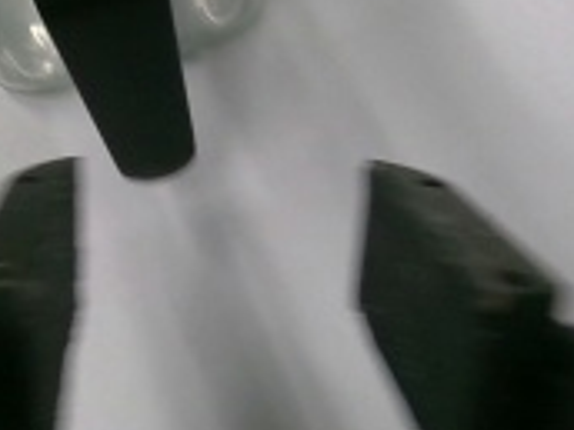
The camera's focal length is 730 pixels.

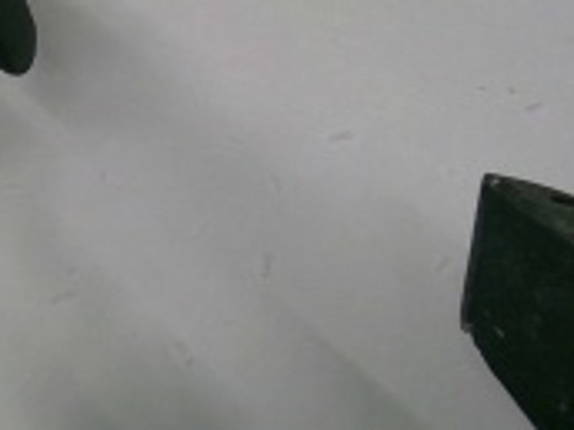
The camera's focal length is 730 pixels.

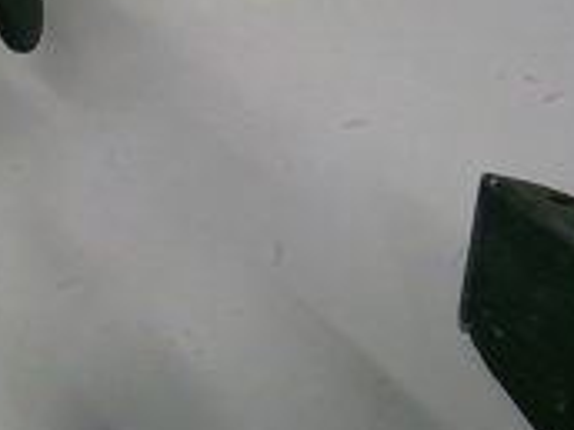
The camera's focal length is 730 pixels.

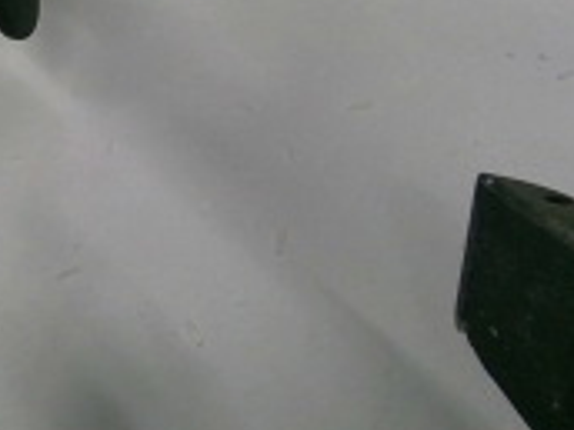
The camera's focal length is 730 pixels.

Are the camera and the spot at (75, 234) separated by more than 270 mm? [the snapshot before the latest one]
No.

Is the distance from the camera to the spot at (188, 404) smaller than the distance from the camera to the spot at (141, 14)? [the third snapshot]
Yes.

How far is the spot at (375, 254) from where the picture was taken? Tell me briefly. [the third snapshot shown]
Roughly 140 mm.

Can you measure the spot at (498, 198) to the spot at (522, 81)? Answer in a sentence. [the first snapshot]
They're about 29 mm apart.

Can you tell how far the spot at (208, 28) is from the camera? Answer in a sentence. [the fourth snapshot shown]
It's 164 mm away.

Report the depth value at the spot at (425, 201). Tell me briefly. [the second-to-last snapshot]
Estimated at 147 mm.

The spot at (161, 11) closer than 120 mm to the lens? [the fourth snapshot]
No.

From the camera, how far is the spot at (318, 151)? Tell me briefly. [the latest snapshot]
Roughly 146 mm.

